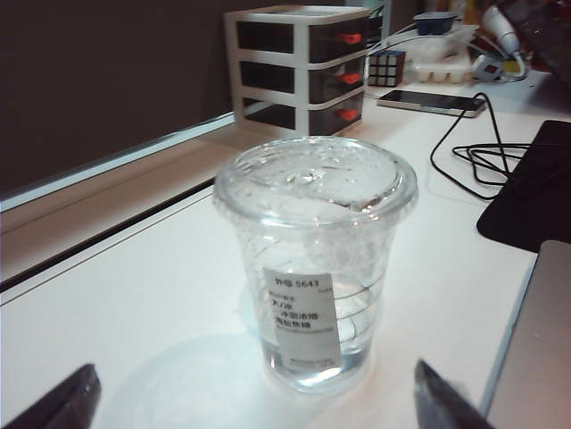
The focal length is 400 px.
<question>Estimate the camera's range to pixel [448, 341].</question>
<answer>10.2 inches</answer>
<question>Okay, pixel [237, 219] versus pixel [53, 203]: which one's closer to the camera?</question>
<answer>Pixel [237, 219]</answer>
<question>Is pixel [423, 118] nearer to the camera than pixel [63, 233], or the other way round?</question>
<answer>Pixel [63, 233]</answer>
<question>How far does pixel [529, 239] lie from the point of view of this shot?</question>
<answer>13.3 inches</answer>
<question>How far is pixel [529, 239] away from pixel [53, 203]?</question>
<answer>18.3 inches</answer>
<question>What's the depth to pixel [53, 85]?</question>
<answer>16.7 inches</answer>
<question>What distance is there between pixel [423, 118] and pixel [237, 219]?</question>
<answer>21.4 inches</answer>
